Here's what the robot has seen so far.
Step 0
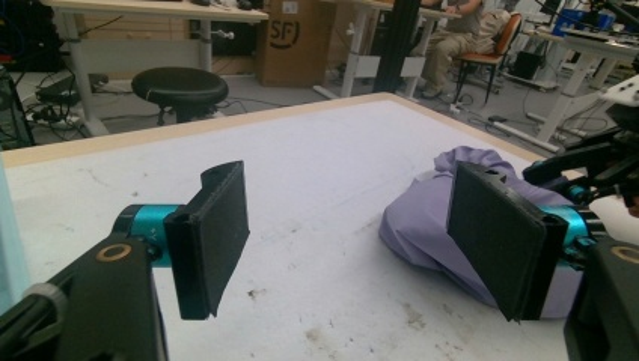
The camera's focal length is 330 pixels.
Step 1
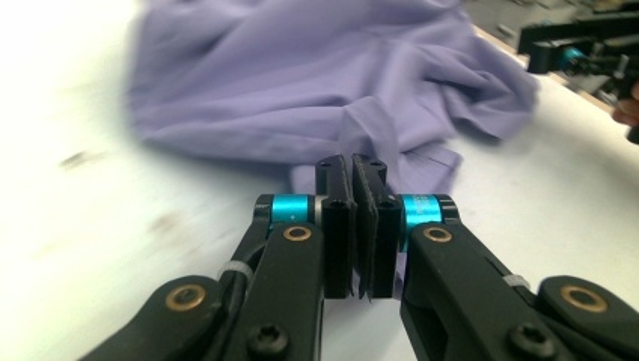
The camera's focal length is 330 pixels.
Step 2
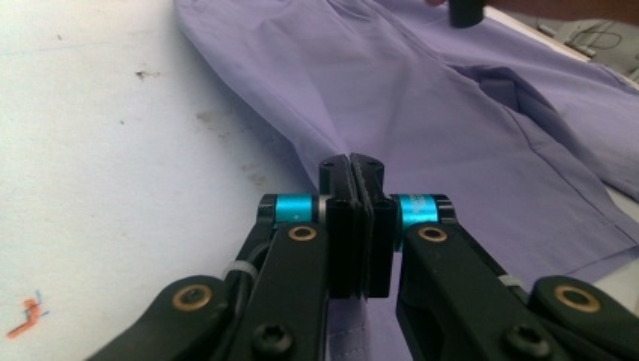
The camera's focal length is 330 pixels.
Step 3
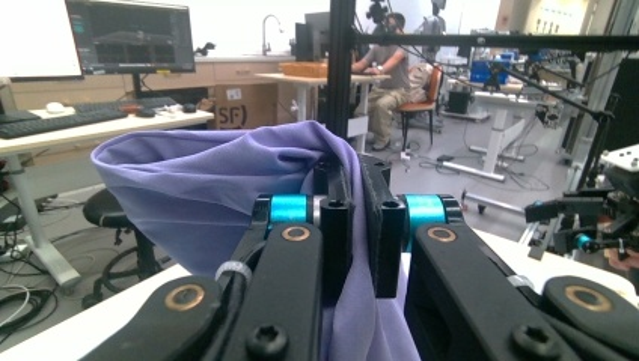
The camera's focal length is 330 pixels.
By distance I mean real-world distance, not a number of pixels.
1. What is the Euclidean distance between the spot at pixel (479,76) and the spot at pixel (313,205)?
270.3 cm
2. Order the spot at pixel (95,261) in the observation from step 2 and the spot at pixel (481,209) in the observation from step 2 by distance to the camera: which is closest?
the spot at pixel (95,261) in the observation from step 2
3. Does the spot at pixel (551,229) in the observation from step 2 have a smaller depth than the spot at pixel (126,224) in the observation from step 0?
no
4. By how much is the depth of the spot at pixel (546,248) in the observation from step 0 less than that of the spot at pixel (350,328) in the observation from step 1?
5.8 cm
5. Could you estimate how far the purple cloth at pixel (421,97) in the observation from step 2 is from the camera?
24.3 cm
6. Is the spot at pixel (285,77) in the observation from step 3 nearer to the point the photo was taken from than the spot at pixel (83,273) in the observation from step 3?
no
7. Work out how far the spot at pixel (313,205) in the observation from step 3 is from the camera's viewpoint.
8.6 cm
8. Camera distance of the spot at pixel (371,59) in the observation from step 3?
306.0 cm
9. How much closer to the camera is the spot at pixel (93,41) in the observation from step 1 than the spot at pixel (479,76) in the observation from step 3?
219.5 cm
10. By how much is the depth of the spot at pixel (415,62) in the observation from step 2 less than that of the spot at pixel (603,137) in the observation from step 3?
99.0 cm
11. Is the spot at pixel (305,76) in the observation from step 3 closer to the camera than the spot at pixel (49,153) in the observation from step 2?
no
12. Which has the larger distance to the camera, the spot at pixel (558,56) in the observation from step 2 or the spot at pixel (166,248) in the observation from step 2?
the spot at pixel (558,56) in the observation from step 2
